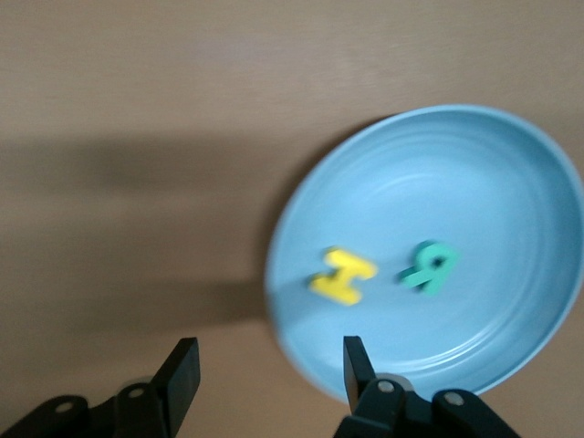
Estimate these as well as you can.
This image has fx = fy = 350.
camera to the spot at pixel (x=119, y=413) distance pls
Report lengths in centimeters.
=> It's roughly 9.9 cm from the lens.
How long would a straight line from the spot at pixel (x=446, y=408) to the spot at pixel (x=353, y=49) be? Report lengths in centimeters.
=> About 17.5 cm, straight-line.
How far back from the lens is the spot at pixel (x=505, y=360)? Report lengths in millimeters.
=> About 239 mm from the camera.
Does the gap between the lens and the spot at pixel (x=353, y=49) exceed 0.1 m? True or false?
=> True
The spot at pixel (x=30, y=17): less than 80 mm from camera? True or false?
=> False
